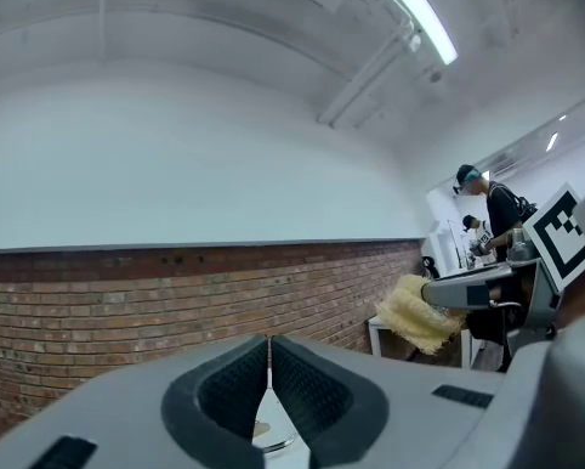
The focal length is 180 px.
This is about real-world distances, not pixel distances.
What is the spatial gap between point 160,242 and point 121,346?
53.6 centimetres

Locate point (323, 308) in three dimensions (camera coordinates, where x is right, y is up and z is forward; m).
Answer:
(0.226, -0.514, 1.238)

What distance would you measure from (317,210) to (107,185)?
127.9cm

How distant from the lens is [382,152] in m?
2.696

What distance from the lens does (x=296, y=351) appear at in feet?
0.277

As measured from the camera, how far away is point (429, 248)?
2.625 meters

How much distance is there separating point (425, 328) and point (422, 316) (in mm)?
18

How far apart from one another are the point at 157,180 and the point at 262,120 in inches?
38.84

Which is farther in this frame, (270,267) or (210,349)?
(270,267)

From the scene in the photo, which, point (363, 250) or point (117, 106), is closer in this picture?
point (117, 106)

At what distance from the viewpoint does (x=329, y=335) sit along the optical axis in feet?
3.894

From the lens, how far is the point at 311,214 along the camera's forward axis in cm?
128.0

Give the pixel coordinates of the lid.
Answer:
(266, 433)

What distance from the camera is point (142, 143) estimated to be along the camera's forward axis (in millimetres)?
764

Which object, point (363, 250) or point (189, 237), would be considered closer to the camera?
point (189, 237)

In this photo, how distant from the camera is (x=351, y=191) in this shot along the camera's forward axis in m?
1.698

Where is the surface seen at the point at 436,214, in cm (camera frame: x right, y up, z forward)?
(242.0, 35.6, 274.4)

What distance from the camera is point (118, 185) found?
64.0 cm
